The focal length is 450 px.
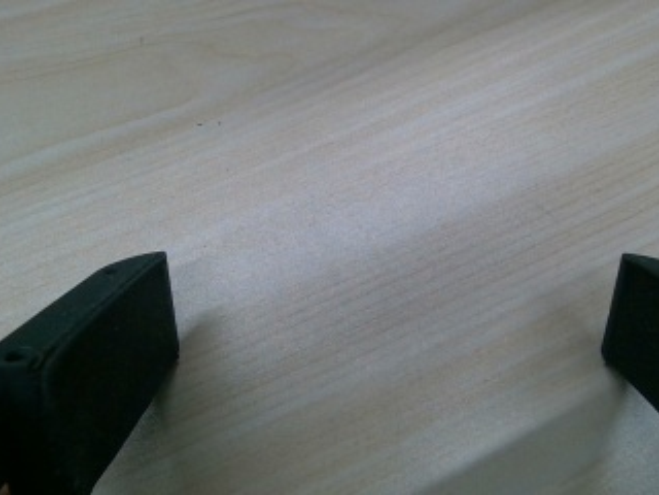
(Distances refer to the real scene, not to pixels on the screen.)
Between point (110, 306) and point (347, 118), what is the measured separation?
0.09 metres

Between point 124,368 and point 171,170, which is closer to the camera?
point 124,368

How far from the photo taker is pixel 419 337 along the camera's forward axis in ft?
0.34

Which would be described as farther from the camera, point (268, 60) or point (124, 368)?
point (268, 60)

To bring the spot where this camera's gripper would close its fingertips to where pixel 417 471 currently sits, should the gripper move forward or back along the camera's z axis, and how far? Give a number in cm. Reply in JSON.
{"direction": "back", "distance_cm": 2.1}

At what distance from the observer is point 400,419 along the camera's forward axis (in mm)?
96

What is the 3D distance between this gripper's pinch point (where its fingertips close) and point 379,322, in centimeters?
1.3

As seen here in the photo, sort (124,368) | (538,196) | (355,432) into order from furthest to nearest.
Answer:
(538,196) → (355,432) → (124,368)

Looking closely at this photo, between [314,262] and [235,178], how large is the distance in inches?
1.31

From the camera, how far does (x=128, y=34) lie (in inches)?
5.84

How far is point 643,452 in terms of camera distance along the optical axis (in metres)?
0.09

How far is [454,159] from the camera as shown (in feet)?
0.40

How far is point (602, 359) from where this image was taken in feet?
0.32

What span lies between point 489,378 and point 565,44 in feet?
0.36

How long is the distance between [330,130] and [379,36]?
0.04m

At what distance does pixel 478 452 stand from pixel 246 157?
0.09 metres

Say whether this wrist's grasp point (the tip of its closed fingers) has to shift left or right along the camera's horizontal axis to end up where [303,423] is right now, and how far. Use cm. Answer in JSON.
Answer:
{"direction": "left", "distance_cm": 2.0}

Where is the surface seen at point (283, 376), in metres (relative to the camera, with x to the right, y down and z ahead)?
(-0.010, 0.029, 0.101)

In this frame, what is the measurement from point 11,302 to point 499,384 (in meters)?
0.12

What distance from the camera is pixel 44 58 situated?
14.5 centimetres

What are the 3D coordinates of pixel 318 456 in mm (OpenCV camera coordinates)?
(-2, 44, 94)

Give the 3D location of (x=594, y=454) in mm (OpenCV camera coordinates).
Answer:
(55, 43, 91)

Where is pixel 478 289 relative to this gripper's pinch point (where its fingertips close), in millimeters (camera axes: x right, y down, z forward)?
(22, 3, -6)

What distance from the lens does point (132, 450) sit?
0.317ft

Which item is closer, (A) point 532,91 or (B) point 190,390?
(B) point 190,390

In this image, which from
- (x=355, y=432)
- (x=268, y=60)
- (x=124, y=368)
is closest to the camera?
(x=124, y=368)

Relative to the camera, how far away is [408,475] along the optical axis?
0.09 m
